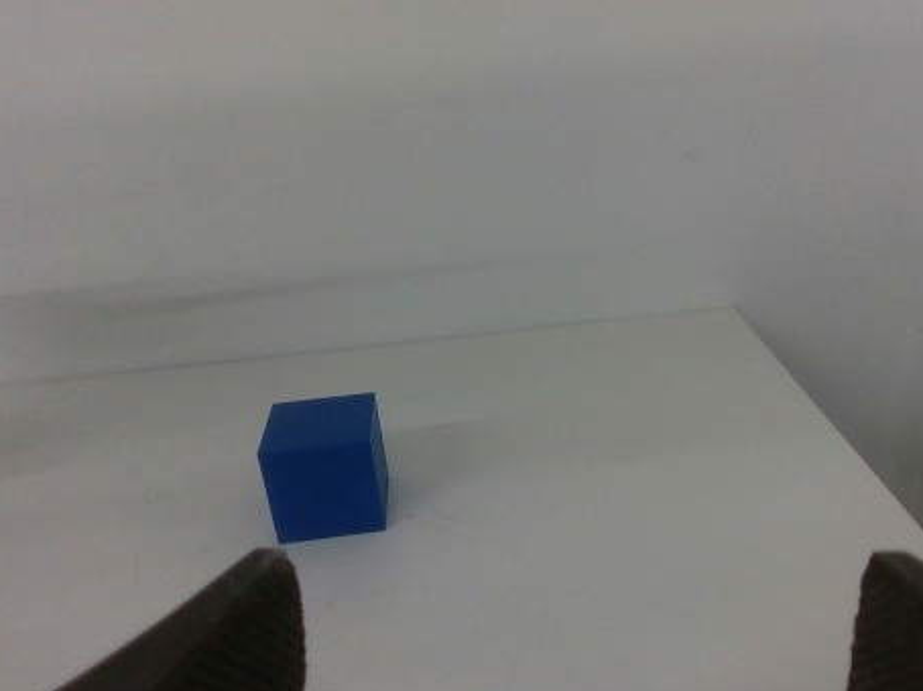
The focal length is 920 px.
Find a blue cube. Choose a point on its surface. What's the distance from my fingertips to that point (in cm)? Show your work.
Where the fingertips would meet: pixel (576, 618), depth: about 11.9 cm
Blue cube: pixel (324, 466), depth: about 43.2 cm
Forward = object depth - fingertip depth = 43.2 - 11.9 = 31.3 cm
Right of the fingertips: about -9.9 cm
Down from the fingertips: about 1.3 cm
Straight-line distance = sqrt(forward^2 + right^2 + down^2) = sqrt(31.3^2 + (-9.9)^2 + 1.3^2) = 32.9 cm
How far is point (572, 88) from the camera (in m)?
0.601
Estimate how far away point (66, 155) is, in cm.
59.3
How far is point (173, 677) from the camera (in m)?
0.084
